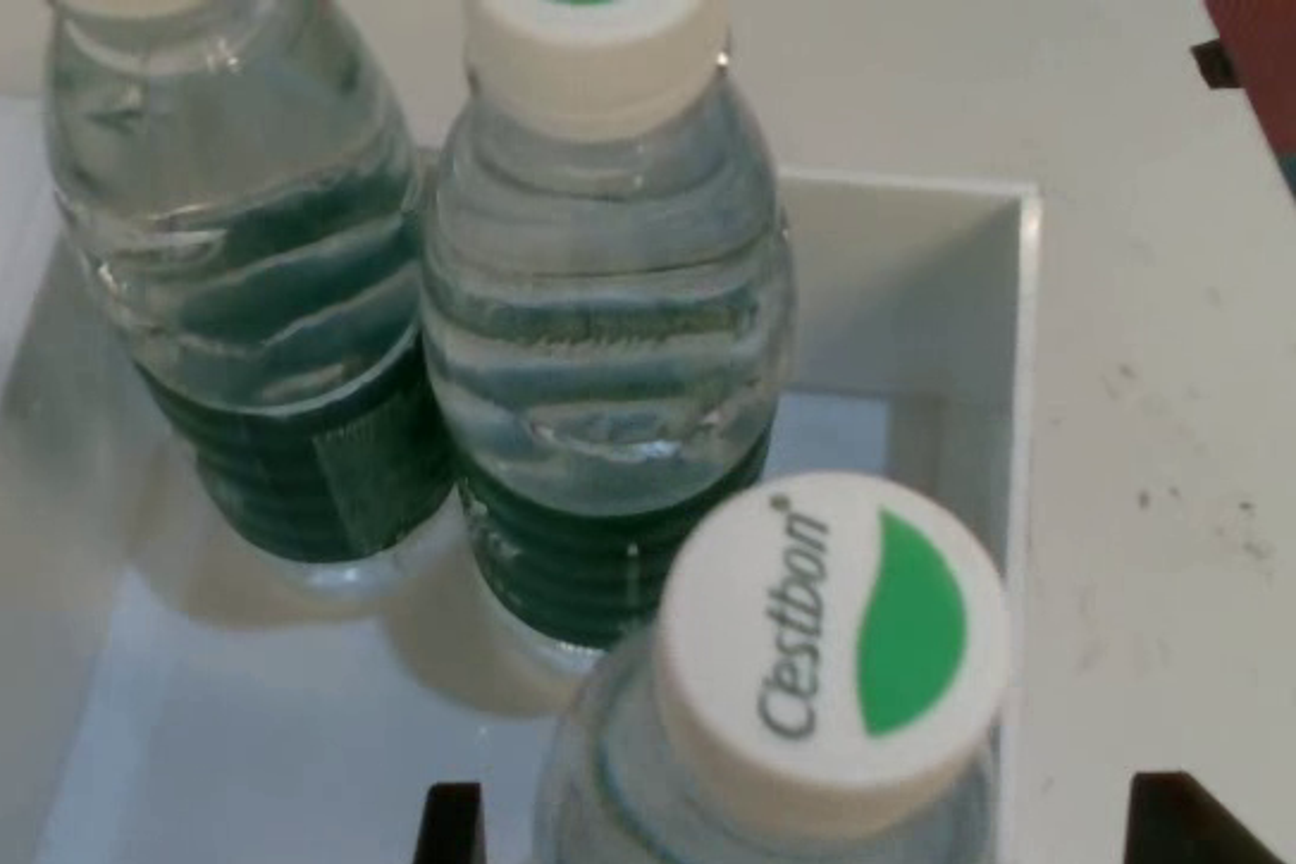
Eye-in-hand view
**Question:** Width across the bottle cap at pixel (831, 638), please.
**Answer:** around 3.1 cm

